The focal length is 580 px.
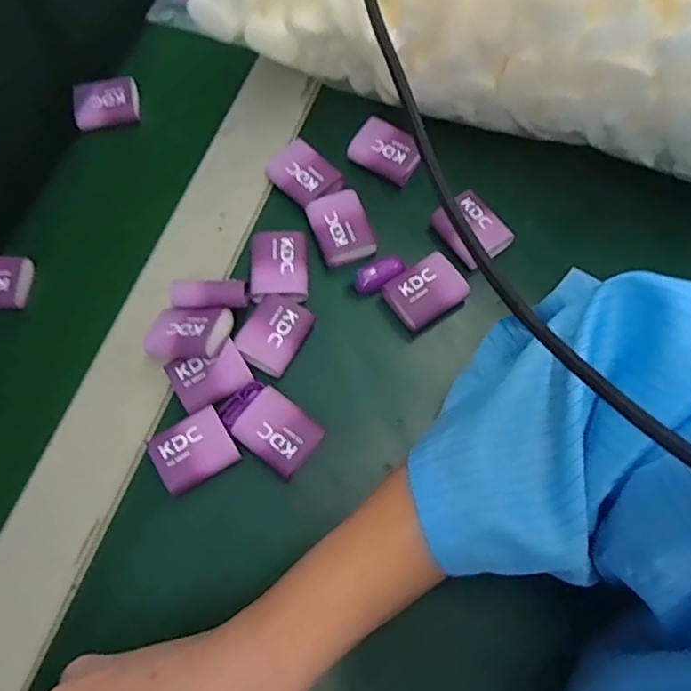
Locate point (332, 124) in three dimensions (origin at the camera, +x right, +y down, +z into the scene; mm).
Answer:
(-10, -153, 409)

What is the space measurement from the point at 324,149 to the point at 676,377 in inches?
10.81

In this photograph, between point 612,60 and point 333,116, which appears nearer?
point 612,60

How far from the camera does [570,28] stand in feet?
0.903

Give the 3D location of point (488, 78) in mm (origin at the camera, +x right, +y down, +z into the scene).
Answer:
(77, -144, 323)

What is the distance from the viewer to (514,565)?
23.4 cm

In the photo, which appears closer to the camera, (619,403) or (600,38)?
(619,403)

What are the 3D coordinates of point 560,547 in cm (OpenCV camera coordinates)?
(8.3, 7.8, 22.5)

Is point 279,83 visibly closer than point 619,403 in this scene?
No

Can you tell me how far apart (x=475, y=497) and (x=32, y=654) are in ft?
0.746

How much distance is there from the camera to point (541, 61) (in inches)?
11.77

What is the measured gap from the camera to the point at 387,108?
392 millimetres

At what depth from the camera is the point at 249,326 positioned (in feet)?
1.094

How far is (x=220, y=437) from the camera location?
313mm

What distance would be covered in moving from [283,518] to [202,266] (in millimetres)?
163

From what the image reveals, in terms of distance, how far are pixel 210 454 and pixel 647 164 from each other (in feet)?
1.002

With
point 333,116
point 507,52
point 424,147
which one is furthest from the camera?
point 333,116

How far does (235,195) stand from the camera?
0.385 metres

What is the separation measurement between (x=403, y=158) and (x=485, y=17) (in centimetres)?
10.2

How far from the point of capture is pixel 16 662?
0.267 meters

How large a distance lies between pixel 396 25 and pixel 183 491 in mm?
275

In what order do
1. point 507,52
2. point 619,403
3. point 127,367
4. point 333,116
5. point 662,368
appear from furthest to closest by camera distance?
point 333,116, point 127,367, point 507,52, point 662,368, point 619,403

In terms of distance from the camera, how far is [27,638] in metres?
0.276
